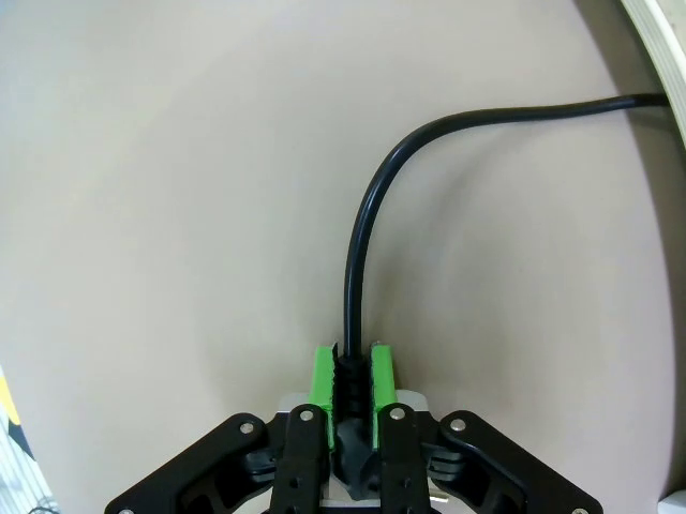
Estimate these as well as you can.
Of the point at [595, 284] and the point at [127, 449], the one nearer the lens is the point at [595, 284].
Of the point at [422, 53] and the point at [21, 307], the one nearer the lens is the point at [422, 53].
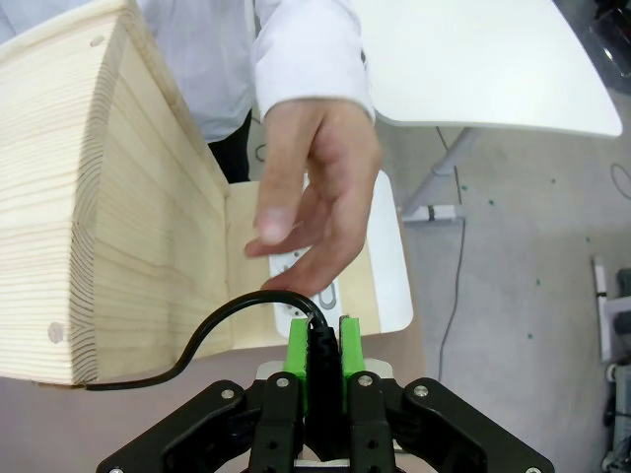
Of the point at [552, 287] and the point at [576, 86], the one nearer the lens is the point at [576, 86].
Of the point at [347, 174] and the point at [585, 306], the one nearer the lens is the point at [347, 174].
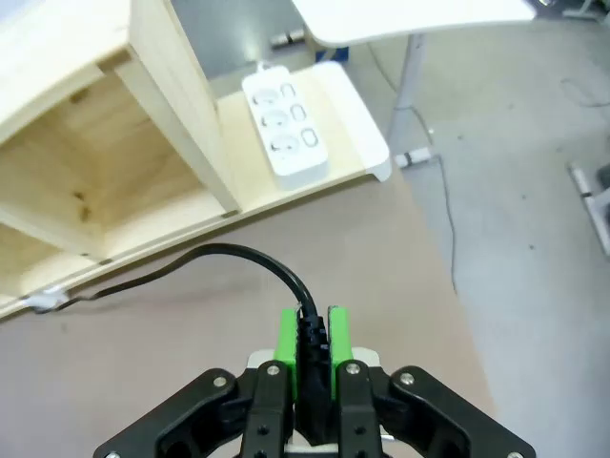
Of the point at [239, 281] and the point at [250, 56], the one nearer the lens is the point at [239, 281].
Of the point at [432, 308] and the point at [435, 159], the one nearer the lens is the point at [432, 308].
